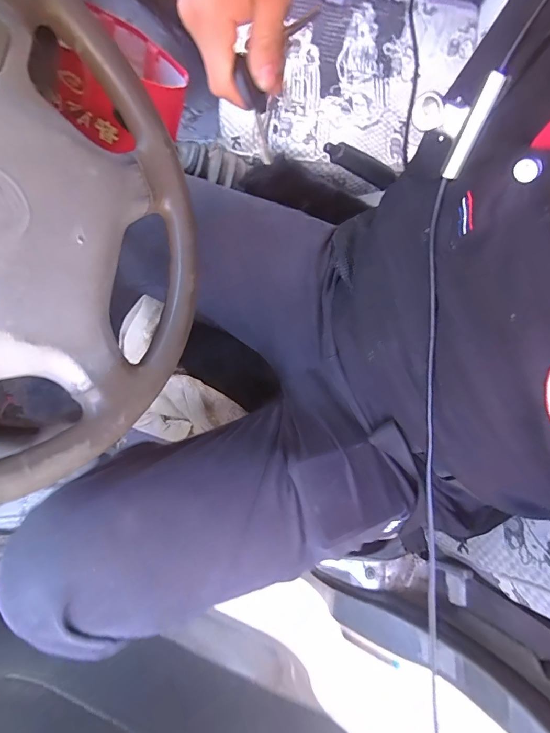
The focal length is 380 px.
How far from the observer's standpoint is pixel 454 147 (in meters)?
0.221

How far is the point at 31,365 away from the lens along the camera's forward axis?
0.252 metres

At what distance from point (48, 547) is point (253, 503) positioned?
0.469 ft

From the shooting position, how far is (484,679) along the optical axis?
48.7 cm

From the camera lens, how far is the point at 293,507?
12.58 inches

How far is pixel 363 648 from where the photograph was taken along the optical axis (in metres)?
0.688

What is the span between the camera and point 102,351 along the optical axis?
28.0 cm

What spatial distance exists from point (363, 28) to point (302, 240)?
518 mm

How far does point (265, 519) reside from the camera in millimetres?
309

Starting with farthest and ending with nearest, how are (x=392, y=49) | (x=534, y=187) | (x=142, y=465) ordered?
(x=392, y=49) → (x=142, y=465) → (x=534, y=187)

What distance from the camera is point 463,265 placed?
0.212 m

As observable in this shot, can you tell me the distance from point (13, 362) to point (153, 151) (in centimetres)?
20.4

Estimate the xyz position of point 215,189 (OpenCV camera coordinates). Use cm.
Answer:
(-7.7, -23.0, 48.8)

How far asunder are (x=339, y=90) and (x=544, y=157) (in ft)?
2.069

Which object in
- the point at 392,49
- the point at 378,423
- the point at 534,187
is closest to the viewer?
the point at 534,187

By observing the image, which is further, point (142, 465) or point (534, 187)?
point (142, 465)

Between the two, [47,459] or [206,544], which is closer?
[47,459]

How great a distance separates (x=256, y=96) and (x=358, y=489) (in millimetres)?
340

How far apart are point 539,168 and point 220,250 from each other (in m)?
0.357

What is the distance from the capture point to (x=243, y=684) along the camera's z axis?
1.863 ft

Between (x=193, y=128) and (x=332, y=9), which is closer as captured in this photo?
(x=332, y=9)

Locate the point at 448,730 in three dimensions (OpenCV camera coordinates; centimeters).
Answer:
(23.7, 49.7, 51.5)

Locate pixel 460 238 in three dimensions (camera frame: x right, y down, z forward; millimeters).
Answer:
(106, -73, 213)
